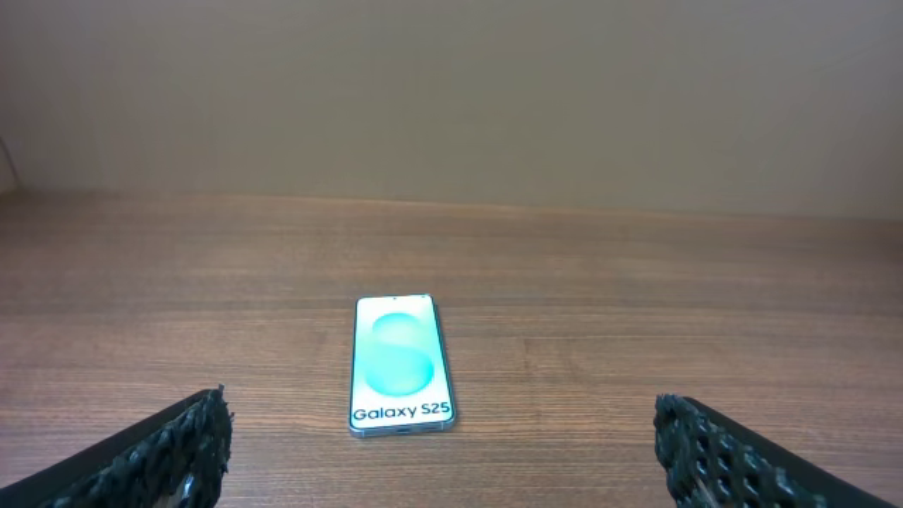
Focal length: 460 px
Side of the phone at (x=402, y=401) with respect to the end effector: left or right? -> left
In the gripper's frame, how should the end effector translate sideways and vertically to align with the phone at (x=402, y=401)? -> 0.033 m left, 0.153 m down
